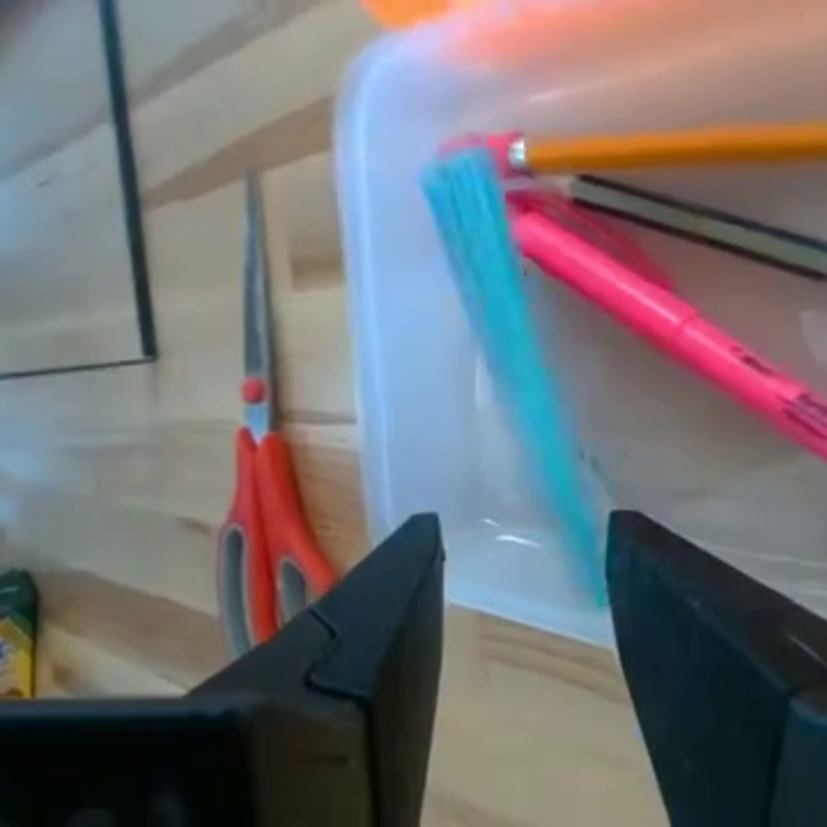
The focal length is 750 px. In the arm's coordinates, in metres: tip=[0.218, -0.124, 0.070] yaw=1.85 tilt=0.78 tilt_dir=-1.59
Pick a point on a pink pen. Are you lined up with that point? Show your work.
Pink pen: pixel (773, 403)
Where the gripper would land if lowered vertically: (756, 462)
Gap right in the picture ≈ 0.010 m
Gap up in the picture ≈ 0.016 m
Picture right, in the arm's axes = (cos(yaw), sin(yaw)) = (cos(1.85), sin(1.85)) = (-0.276, 0.961)
Picture up, in the arm's axes = (-sin(yaw), cos(yaw)) = (-0.961, -0.276)
Move = gap right * picture right + gap up * picture up = 0.010 * (-0.276, 0.961) + 0.016 * (-0.961, -0.276) = (-0.018, 0.005) m
Target = tip + move = (0.218, -0.124) + (-0.018, 0.005) = (0.200, -0.119) m
Distance to move = sqrt((-0.018)^2 + 0.005^2) = 0.019 m
Lined up (within 0.02 m)? 0.019 < 0.02, so yes
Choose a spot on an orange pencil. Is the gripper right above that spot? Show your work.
Orange pencil: pixel (818, 138)
Where the gripper would land if lowered vertically: (756, 462)
Gap right in the picture ≈ 0.011 m
Gap up in the picture ≈ 0.067 m
Picture right, in the arm's axes = (cos(yaw), sin(yaw)) = (cos(1.85), sin(1.85)) = (-0.276, 0.961)
Picture up, in the arm's axes = (-sin(yaw), cos(yaw)) = (-0.961, -0.276)
Move = gap right * picture right + gap up * picture up = 0.011 * (-0.276, 0.961) + 0.067 * (-0.961, -0.276) = (-0.067, -0.008) m
Target = tip + move = (0.218, -0.124) + (-0.067, -0.008) = (0.151, -0.132) m
Distance to move = sqrt((-0.067)^2 + (-0.008)^2) = 0.067 m
Lined up (within 0.02 m)? 0.067 >= 0.02, so no
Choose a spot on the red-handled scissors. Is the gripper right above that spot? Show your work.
Red-handled scissors: pixel (263, 506)
Where the gripper would land if lowered vertically: (756, 462)
Gap right in the picture ≈ -0.178 m
Gap up in the picture ≈ -0.041 m
Picture right, in the arm's axes = (cos(yaw), sin(yaw)) = (cos(1.85), sin(1.85)) = (-0.276, 0.961)
Picture up, in the arm's axes = (-sin(yaw), cos(yaw)) = (-0.961, -0.276)
Move = gap right * picture right + gap up * picture up = -0.178 * (-0.276, 0.961) + (-0.041) * (-0.961, -0.276) = (0.089, -0.160) m
Target = tip + move = (0.218, -0.124) + (0.089, -0.160) = (0.307, -0.284) m
Distance to move = sqrt(0.089^2 + (-0.160)^2) = 0.183 m
Lined up (within 0.02 m)? 0.183 >= 0.02, so no
